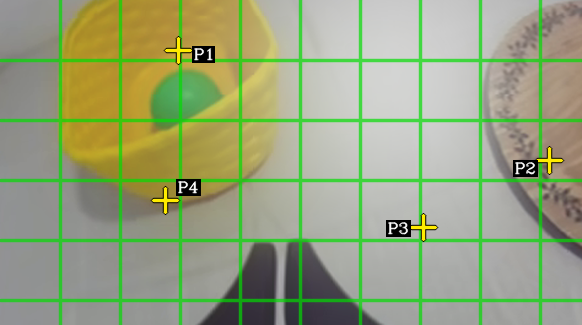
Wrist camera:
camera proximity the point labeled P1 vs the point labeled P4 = point labeled P4
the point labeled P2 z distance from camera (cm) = 37
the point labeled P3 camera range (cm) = 38
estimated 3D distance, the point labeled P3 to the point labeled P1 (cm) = 33
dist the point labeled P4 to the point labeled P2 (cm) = 35
